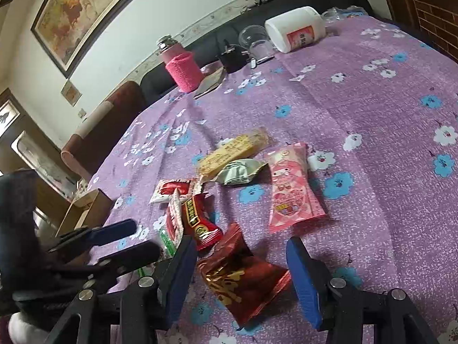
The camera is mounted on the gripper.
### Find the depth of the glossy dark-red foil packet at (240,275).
121 mm

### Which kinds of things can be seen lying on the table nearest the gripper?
Several colourful wrapped snack packets

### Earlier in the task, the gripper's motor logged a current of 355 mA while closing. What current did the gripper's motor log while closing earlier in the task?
The gripper's motor logged a current of 355 mA.

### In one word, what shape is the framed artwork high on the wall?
Rectangular

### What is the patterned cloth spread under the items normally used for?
Covering and protecting a table

